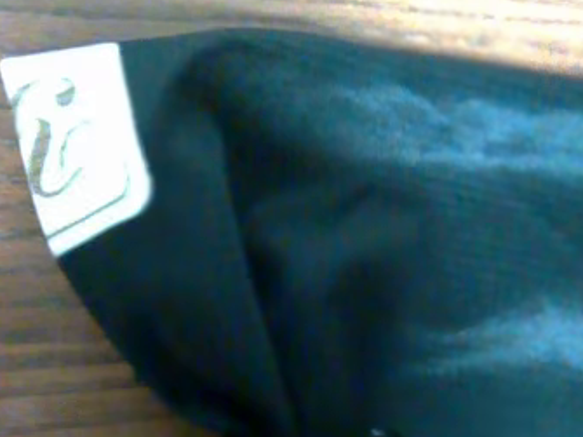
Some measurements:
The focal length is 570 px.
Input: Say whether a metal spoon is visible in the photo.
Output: No, there's no spoon in view.
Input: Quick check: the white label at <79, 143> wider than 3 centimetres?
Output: no
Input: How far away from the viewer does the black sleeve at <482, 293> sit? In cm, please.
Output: 10.8 centimetres
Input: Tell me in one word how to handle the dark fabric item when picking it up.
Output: Pinch
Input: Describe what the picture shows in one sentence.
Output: A blurry close-up shows a piece of dark, bluish-black fabric with a white label at its left end, lying on a brown wood-like surface.
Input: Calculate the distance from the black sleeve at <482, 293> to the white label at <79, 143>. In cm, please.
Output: 7.8 centimetres
